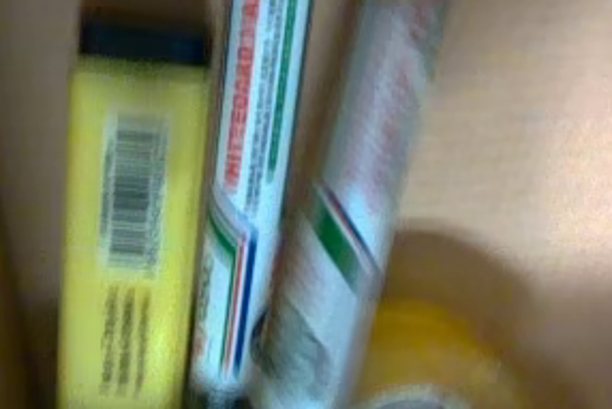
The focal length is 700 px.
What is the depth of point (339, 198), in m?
0.125
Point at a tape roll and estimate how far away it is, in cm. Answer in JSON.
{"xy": [435, 377], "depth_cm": 13.7}
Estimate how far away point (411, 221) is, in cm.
14.5
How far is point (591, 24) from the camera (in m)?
0.133
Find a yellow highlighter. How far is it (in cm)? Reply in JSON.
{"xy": [140, 78], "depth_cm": 12.2}
